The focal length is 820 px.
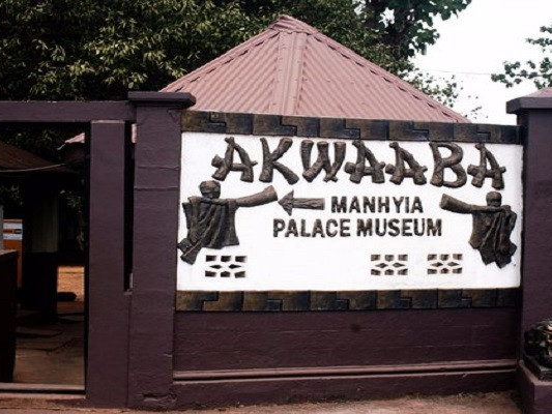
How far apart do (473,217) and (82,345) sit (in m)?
6.54

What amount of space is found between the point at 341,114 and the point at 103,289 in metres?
3.93

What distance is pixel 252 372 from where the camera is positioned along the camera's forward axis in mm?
6711

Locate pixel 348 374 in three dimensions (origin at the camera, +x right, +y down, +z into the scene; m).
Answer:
(0.60, 1.39, 6.86)

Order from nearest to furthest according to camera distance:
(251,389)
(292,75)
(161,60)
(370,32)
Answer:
1. (251,389)
2. (292,75)
3. (161,60)
4. (370,32)

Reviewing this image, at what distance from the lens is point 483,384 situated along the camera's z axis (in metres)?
7.05

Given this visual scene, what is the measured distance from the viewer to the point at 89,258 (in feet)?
21.6

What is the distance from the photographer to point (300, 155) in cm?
683

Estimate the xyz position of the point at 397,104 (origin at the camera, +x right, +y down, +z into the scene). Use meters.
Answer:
(1.50, -1.28, 10.21)

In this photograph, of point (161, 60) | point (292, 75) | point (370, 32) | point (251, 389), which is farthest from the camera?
point (370, 32)

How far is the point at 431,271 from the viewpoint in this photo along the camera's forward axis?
7.04m

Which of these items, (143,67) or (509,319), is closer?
(509,319)

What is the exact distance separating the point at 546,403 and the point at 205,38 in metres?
10.5

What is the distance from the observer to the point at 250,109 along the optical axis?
9.32 m

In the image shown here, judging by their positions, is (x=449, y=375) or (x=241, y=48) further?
(x=241, y=48)

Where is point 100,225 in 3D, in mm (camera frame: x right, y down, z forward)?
(-1397, 145, 6603)

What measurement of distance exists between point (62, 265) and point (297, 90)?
59.0ft

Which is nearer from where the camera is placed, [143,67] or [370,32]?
[143,67]

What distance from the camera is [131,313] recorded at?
657 cm

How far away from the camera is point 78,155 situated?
9.52 metres

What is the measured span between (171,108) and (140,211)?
0.86m

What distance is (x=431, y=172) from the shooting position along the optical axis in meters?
7.04

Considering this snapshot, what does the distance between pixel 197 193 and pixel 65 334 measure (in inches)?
257
